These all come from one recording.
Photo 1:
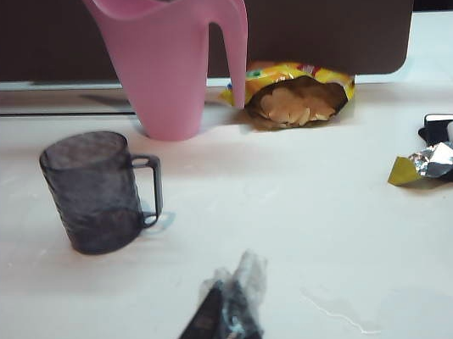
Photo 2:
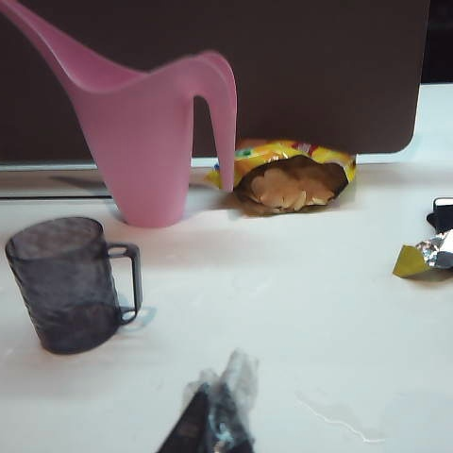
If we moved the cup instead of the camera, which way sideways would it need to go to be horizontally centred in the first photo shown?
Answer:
right
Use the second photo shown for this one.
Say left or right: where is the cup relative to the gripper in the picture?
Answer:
left
